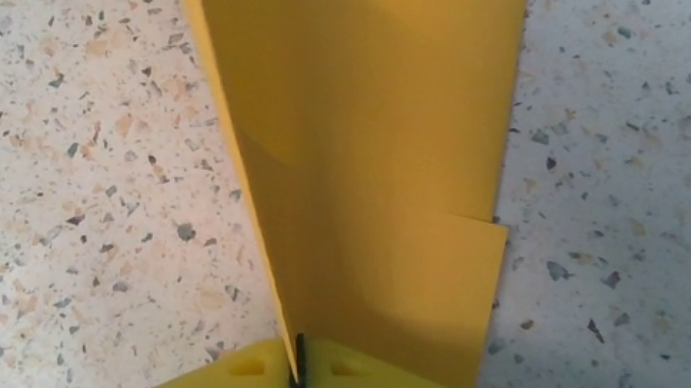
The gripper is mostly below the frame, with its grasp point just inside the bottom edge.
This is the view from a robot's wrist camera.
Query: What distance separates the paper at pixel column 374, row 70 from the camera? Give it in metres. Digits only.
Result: 0.119
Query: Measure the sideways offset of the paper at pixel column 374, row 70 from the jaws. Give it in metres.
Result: right by 0.016
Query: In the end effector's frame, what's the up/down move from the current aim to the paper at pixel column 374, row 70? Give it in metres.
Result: up by 0.037
